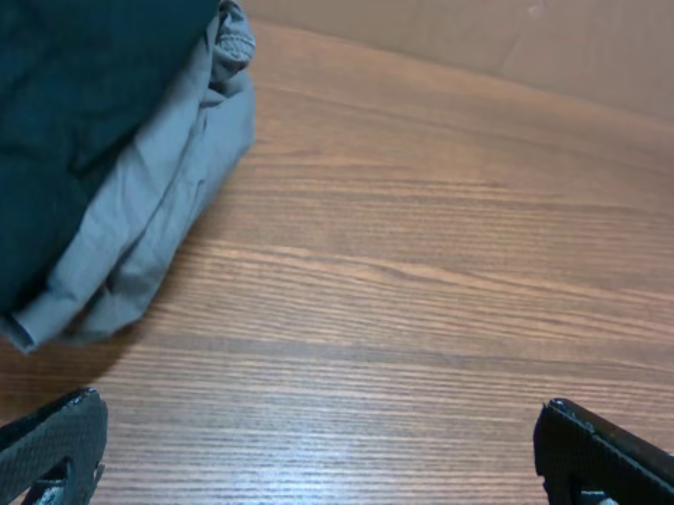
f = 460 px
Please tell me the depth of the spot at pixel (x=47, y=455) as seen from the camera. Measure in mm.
It's about 74 millimeters away.

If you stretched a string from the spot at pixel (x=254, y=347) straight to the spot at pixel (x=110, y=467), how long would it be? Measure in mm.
It's about 88 millimeters.

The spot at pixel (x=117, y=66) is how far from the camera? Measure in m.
The spot at pixel (x=117, y=66) sits about 0.167 meters away.

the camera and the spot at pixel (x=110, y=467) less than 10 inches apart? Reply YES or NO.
YES

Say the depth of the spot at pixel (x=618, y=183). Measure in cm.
52.0 centimeters, roughly.

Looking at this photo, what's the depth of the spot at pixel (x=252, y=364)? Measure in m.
I'd say 0.242 meters.

